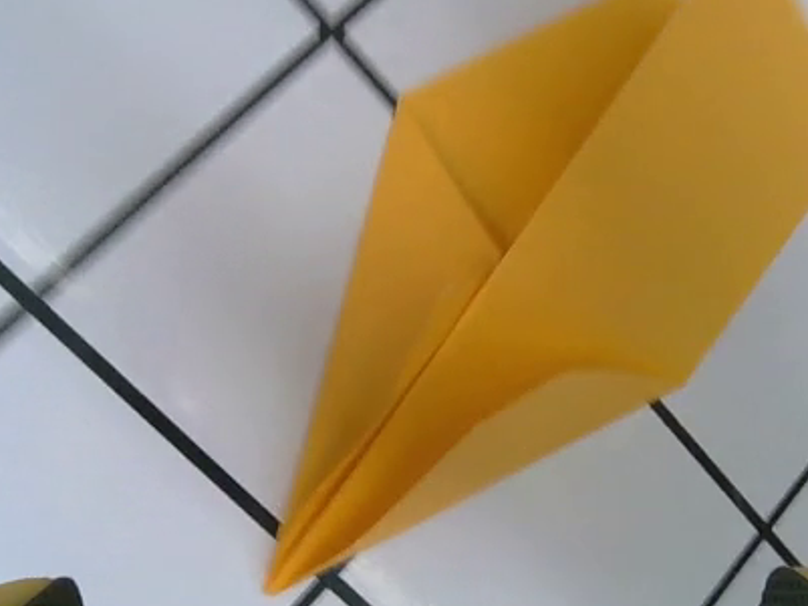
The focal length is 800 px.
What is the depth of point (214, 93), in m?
0.197
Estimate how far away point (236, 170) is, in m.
0.199
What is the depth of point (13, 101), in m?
0.182
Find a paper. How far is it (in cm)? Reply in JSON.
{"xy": [591, 192], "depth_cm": 18.7}
